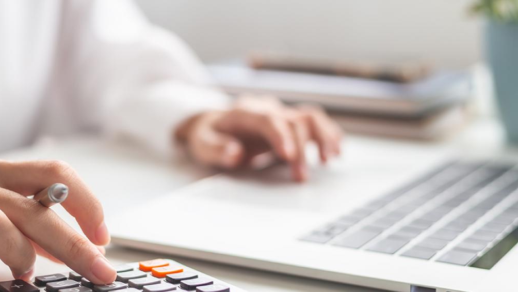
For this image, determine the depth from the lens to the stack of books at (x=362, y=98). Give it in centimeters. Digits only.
118.6
